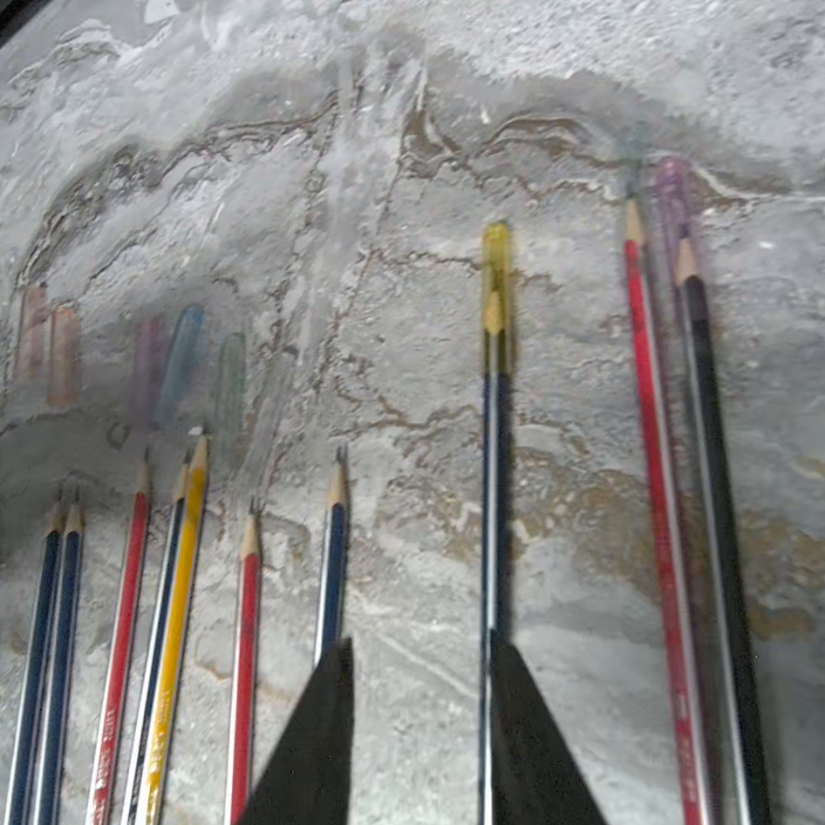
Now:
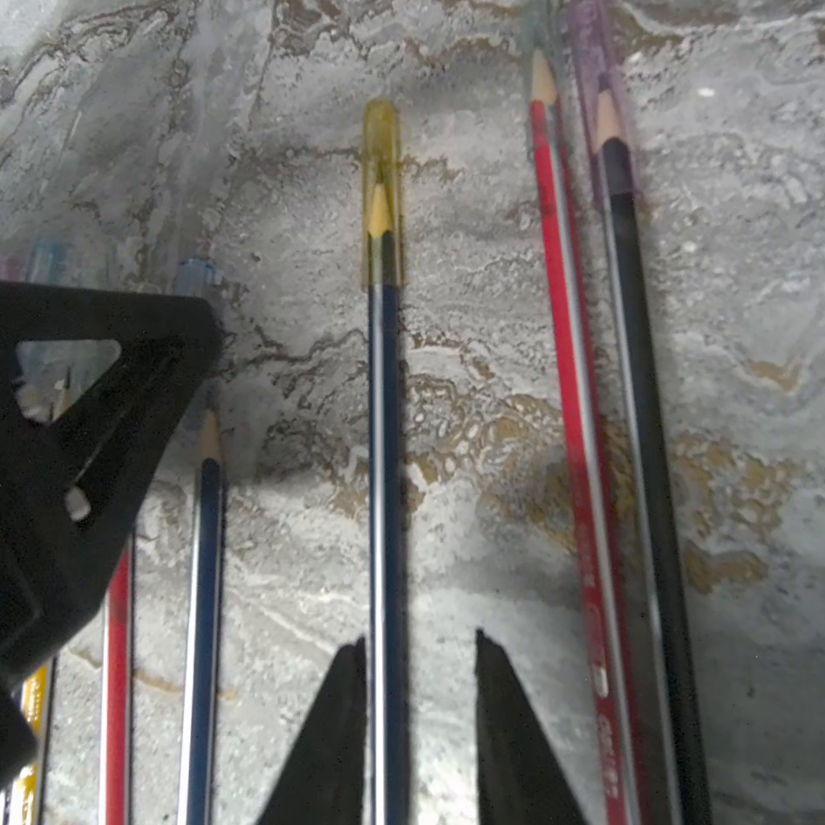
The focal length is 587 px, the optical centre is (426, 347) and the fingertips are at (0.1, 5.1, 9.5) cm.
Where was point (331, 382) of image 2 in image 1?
[446, 447]
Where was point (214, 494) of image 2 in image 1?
[339, 534]
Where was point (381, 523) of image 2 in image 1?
[493, 569]
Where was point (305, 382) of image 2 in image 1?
[423, 445]
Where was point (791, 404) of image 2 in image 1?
out of view
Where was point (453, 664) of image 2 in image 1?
[549, 689]
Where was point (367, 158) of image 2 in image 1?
[482, 267]
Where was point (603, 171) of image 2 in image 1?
[685, 300]
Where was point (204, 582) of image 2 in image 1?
[329, 610]
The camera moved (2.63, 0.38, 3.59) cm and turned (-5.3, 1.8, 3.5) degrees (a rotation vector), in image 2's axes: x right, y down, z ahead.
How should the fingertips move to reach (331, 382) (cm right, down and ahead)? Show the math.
In image 1: (446, 447)
Lens distortion: small
Without the rotation = (446, 447) rotated by (5.3, -1.8, -3.5) degrees = (432, 391)
Parallax in x = 432 − 331 = 101 px
Pixels from centre = 432 − 426 = 6 px
Depth = (focal length × move right − pixels from centre × move ahead) ÷ parallax = (587 × 2.63 − 6 × 3.59) ÷ 101 = (1543.81 − 21.54) ÷ 101 = 1522.27 ÷ 101 = 15.1 cm
Right of the camera = (x − centre x) × depth ÷ focal length = (331 − 426) × 15.1 ÷ 587 = -2.4 cm
Down from the camera = (y − centre y) × depth ÷ focal length = (382 − 347) × 15.1 ÷ 587 = 0.9 cm
Offset = (right, down, depth) − fingertips = (-2.4, 0.9, 15.1) − (0.1, 5.1, 9.5) = (-2.5, -4.2, 5.6) cm
Between the fingers? no
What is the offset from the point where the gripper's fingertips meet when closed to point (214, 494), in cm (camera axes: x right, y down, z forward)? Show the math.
In image 1: (339, 534)
Lens distortion: small
Without the rotation = (339, 534) rotated by (5.3, -1.8, -3.5) degrees = (332, 482)
Parallax in x = 332 − 214 = 118 px
Pixels from centre = 332 − 426 = -94 px
Depth = (focal length × move right − pixels from centre × move ahead) ÷ parallax = (587 × 2.63 − (-94) × 3.59) ÷ 118 = (1543.81 − (-337.46)) ÷ 118 = 1881.27 ÷ 118 = 15.9 cm
Right of the camera ≈ -5.8 cm
Down from the camera ≈ 3.7 cm
Offset = (right, down, depth) − fingertips = (-5.8, 3.7, 15.9) − (0.1, 5.1, 9.5) = (-5.9, -1.4, 6.4) cm
Between the fingers? no
